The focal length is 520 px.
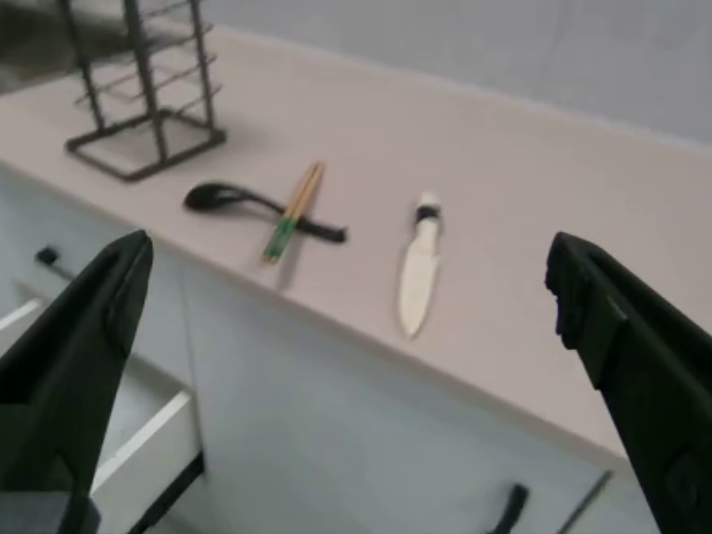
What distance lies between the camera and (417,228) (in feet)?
1.597

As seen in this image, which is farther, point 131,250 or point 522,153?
point 522,153

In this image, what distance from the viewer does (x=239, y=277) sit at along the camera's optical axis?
1.384ft

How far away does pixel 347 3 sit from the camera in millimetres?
886

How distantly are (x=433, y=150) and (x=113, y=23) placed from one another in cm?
73.4

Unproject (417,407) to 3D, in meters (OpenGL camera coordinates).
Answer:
(0.044, -0.104, -0.390)

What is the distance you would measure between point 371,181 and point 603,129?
15.38 inches

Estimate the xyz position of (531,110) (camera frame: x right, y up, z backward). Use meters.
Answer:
(0.254, 0.228, -0.777)

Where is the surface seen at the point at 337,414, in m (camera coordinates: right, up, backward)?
(-0.016, -0.126, -0.449)

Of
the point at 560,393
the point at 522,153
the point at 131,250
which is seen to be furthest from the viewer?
the point at 522,153

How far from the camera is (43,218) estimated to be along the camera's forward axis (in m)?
0.559

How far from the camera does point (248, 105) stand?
694 mm

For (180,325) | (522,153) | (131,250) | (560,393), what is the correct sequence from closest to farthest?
(131,250)
(560,393)
(180,325)
(522,153)

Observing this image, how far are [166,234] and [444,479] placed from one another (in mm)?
311

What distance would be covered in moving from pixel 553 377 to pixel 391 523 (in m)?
0.234

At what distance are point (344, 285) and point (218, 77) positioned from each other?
49.8cm

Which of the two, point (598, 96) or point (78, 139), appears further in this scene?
point (598, 96)

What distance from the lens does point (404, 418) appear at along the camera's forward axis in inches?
15.92

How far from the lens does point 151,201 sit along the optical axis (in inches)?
19.48

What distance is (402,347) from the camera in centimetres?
37.7

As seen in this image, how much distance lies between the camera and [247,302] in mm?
432

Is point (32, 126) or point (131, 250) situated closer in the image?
point (131, 250)

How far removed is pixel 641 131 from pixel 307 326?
0.604m
